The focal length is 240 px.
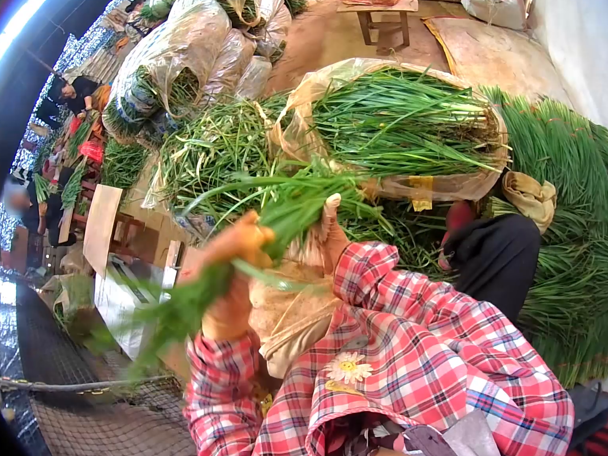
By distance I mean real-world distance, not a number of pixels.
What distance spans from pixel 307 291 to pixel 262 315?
0.336 ft

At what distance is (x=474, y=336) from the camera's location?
0.660ft

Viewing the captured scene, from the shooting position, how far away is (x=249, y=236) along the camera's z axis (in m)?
0.21

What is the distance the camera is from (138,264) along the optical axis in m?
1.26

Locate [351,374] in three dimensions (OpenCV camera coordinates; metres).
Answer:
(0.051, 0.166, 0.235)

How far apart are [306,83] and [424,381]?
0.67 m

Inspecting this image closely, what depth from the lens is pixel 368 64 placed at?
1.869ft

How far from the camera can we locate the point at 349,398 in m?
0.17

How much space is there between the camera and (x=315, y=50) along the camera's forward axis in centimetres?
111.9

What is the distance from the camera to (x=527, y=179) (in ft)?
1.52

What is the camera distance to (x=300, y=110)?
0.64 m

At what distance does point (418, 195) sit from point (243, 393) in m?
0.54

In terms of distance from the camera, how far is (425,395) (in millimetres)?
156

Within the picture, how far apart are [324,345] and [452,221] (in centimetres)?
57.2

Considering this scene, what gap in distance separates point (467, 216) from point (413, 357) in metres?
0.64

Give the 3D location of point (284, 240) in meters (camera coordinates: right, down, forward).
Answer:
(-0.022, 0.013, 0.266)

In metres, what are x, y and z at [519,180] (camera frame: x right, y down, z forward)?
(0.611, -0.135, 0.476)

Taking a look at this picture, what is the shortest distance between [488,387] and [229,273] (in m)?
0.24
